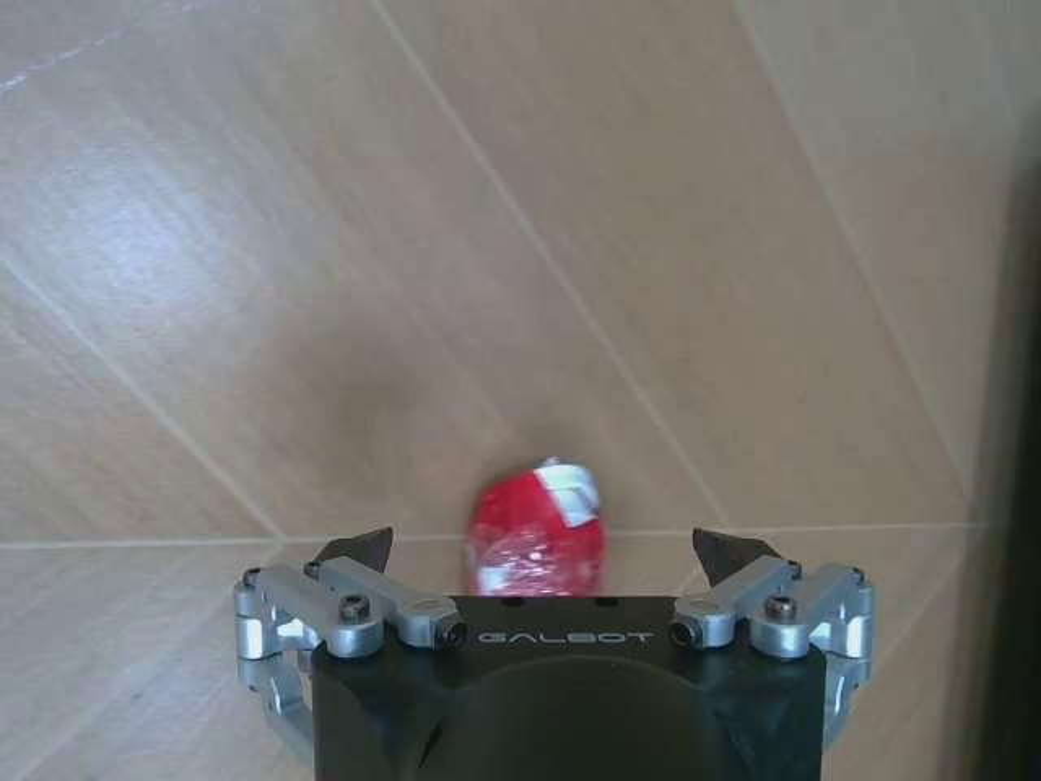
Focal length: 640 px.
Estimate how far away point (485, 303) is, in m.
0.249
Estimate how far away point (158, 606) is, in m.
0.214
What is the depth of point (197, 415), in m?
0.213
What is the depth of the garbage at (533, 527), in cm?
24.7
